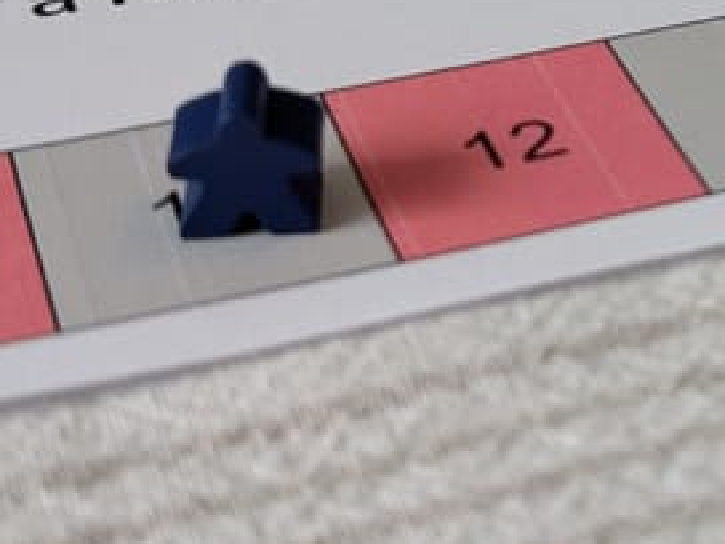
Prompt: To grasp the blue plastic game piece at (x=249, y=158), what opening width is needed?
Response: 14 millimeters

